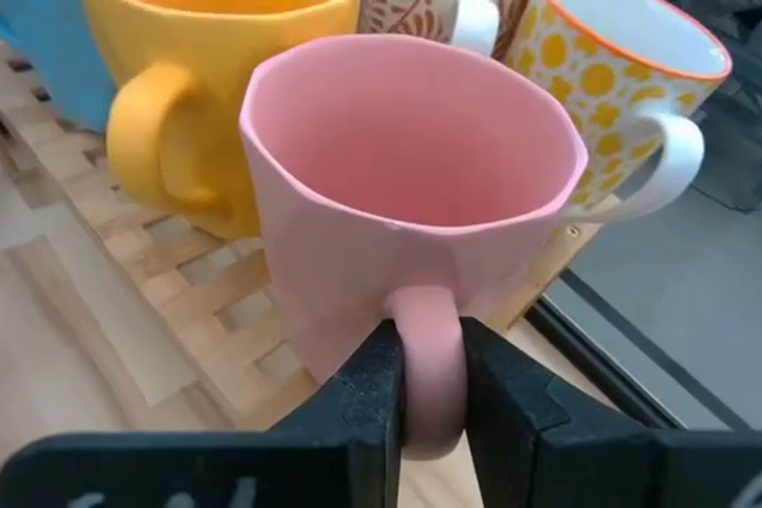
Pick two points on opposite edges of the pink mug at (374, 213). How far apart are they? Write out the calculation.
True span ≈ 7.4 cm
Edge pixels: (243, 137), (508, 291)
Span in the image = √((508 - 243)² + (291 - 137)²) = 306 px
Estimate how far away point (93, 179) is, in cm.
20.8
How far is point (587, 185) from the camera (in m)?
0.20
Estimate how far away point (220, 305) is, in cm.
18.5
